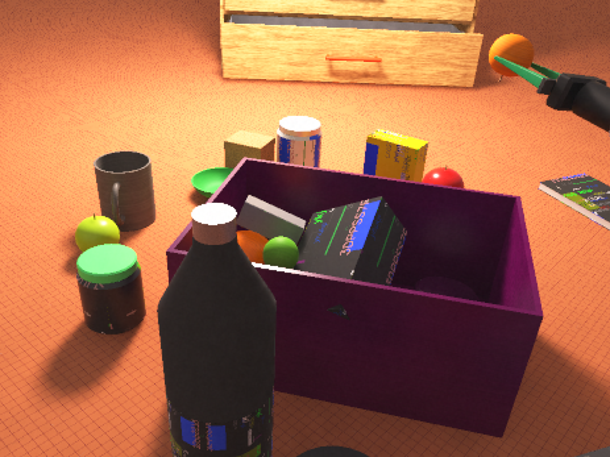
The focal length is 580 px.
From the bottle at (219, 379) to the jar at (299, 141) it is 0.765 metres.
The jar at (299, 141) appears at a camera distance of 1.124 metres.
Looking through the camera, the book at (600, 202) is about 1.114 metres away.
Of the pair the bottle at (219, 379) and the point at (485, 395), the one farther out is the point at (485, 395).
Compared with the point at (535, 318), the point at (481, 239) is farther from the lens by 0.253 metres.
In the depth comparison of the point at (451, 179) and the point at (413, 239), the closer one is the point at (413, 239).
